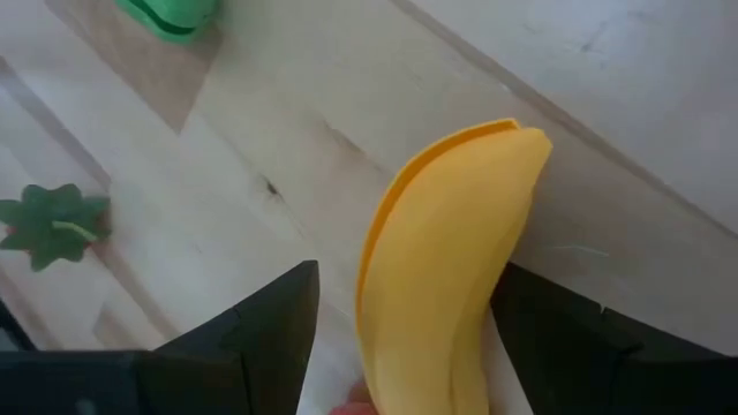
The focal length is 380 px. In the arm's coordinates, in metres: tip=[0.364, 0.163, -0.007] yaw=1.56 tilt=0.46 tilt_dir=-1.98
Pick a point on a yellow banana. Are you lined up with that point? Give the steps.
Yellow banana: pixel (444, 265)
Where the gripper would land: (406, 273)
Error right in the image ≈ 0.014 m
Error up in the image ≈ 0.009 m
Image right, in the arm's axes = (cos(yaw), sin(yaw)) = (cos(1.56), sin(1.56)) = (0.011, 1.000)
Image up, in the arm's axes = (-sin(yaw), cos(yaw)) = (-1.000, 0.011)
Move = error right * image right + error up * image up = 0.014 * (0.011, 1.000) + 0.009 * (-1.000, 0.011) = (-0.009, 0.014) m
New position = tip + move = (0.364, 0.163) + (-0.009, 0.014) = (0.355, 0.177) m
Length of the move = sqrt((-0.009)^2 + 0.014^2) = 0.017 m
Lined up (within 0.02 m)? 0.017 < 0.02, so yes
